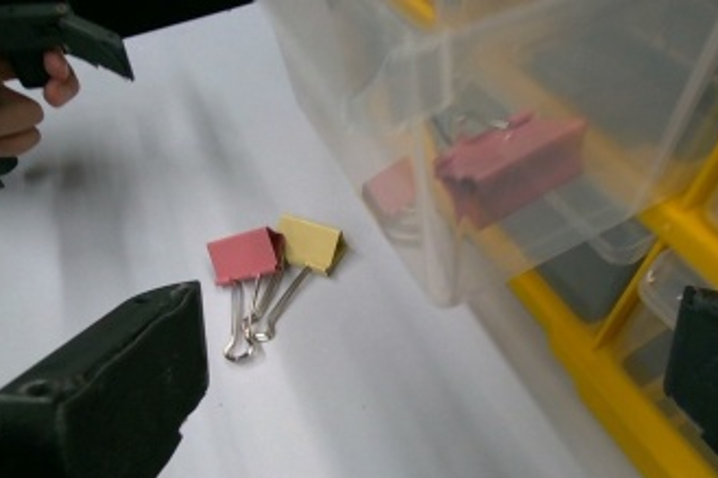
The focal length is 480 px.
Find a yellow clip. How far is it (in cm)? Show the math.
Position in the image: (315, 245)
Edge pixels: (302, 265), (316, 223)
Size in the image = sqrt((316 - 302)**2 + (265 - 223)**2) = 44 px
Actual size ~ 2.6 cm
Depth = focal length * actual size / size in the image = 480 * 2.6 / 44 = 28.4 cm
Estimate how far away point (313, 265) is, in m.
0.279
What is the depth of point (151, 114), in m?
0.401
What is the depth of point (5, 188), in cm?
36.0
